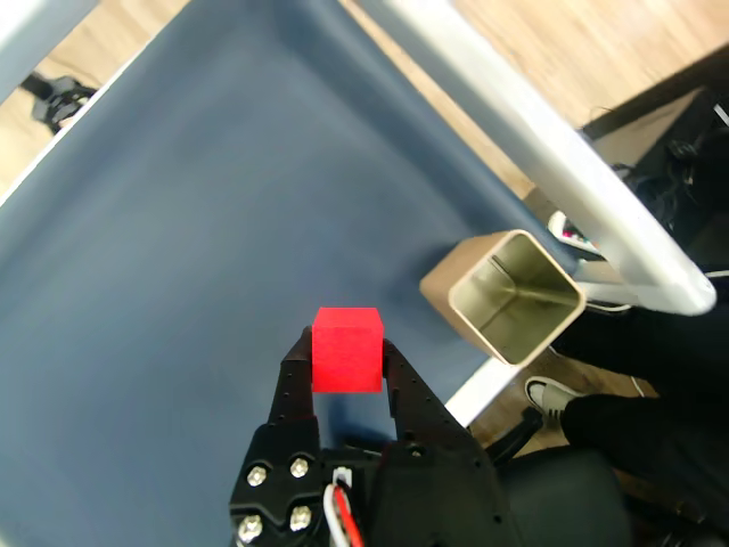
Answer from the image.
Question: the camera and the spot at (333, 163) less than 5.6 inches apart?
Answer: no

Question: So how far away from us is the red cube located at (345, 348) in this picture in inches? Leave out the unit.
Answer: 5.0

Question: How far does the container located at (508, 295) lie from the point of view of this shot in inches? Leave out the unit.
Answer: 11.2

Question: is the spot at (195, 391) further away than 20 inches from cam
Answer: no

Question: Can you tell how far the spot at (440, 228) is from the camera in inches? Leave out the unit.
Answer: 11.1

Question: Quick one: the spot at (595, 79) or the spot at (197, 331), which is farther out from the camera?
Answer: spot at (595, 79)

